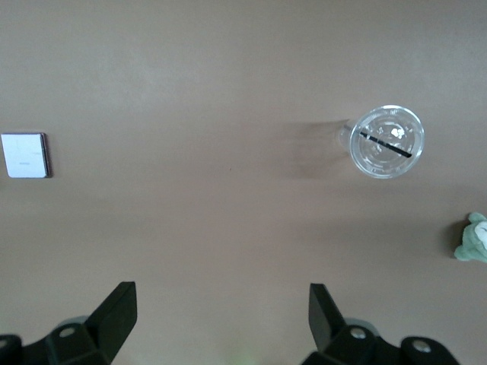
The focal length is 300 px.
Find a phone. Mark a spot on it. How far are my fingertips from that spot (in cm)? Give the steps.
Where the fingertips would meet: pixel (226, 290), depth ≈ 16.4 cm
Phone: pixel (24, 156), depth ≈ 55.9 cm
Forward = object depth − fingertip depth = 55.9 − 16.4 = 39.5 cm
Right of the fingertips ≈ -41.3 cm
Down from the fingertips ≈ -11.3 cm
Distance = √(forward² + right² + down²) = √(39.5² + (-41.3)² + (-11.3)²) = 58.3 cm
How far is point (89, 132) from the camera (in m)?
0.558
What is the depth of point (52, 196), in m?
0.593
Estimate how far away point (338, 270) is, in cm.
59.6
